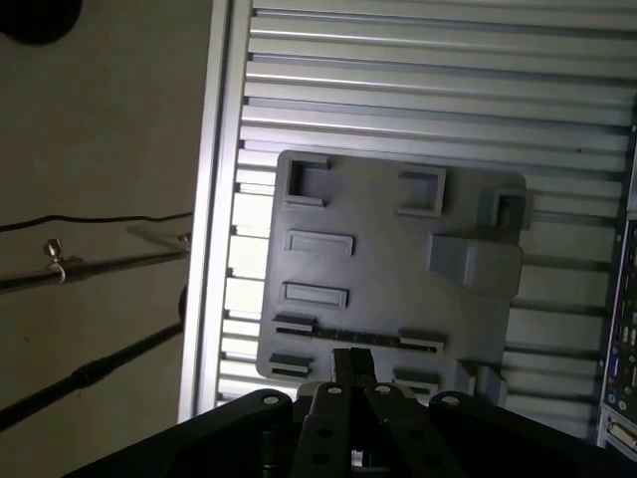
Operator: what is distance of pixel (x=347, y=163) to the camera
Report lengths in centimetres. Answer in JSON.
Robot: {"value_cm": 34.7}
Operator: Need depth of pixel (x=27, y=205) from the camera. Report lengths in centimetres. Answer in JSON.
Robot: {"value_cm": 122.3}
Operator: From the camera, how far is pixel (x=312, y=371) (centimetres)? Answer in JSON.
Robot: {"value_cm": 35.7}
